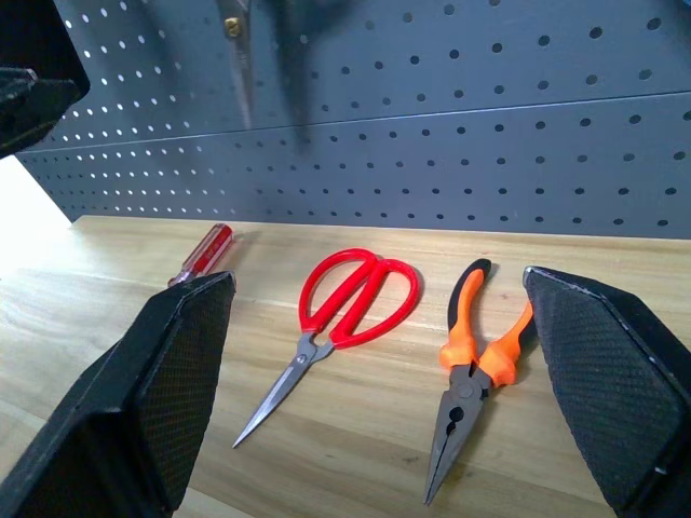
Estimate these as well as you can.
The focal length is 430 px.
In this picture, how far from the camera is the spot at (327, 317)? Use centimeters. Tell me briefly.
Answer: 30.5 cm.
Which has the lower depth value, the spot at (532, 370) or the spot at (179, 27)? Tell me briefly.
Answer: The spot at (532, 370) sits closer.
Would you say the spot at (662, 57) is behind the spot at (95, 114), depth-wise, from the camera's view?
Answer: Nope
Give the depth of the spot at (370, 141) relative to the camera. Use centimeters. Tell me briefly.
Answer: Estimated at 32.3 cm.
